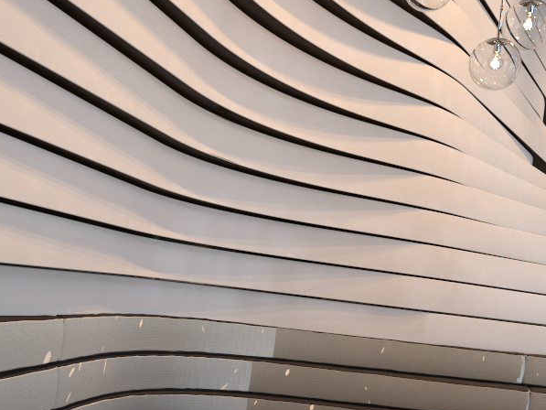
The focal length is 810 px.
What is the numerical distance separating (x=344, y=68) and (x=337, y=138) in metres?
0.33

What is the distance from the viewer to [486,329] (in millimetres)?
4449

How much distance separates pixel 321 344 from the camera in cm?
415

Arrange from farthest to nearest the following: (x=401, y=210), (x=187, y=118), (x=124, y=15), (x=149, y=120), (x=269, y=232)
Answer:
(x=401, y=210), (x=269, y=232), (x=187, y=118), (x=149, y=120), (x=124, y=15)

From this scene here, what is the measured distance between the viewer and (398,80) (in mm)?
4085

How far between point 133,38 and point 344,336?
7.08 feet

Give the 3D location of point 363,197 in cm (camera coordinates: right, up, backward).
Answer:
(47, 4, -424)

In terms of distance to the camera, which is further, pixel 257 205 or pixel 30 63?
pixel 257 205

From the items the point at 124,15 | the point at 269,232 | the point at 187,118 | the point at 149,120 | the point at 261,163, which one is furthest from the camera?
the point at 269,232

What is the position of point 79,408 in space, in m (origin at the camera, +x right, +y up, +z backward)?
(-0.77, -0.80, -3.11)

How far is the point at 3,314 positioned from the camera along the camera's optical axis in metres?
2.57

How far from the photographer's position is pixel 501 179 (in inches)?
194

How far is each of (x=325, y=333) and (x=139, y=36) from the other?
207 cm

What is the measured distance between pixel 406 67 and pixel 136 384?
2.04m

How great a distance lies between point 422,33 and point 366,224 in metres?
0.99

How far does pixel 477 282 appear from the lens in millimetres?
4500

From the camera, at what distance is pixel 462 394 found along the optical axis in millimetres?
4160

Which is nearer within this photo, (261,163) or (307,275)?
(261,163)

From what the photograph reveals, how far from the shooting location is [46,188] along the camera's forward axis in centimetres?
246

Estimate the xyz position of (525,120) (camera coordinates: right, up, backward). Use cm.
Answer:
(177, 59, -580)

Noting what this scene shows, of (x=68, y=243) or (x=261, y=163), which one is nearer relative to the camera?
(x=68, y=243)

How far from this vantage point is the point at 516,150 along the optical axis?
576 centimetres

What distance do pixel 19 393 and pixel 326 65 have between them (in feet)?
6.73
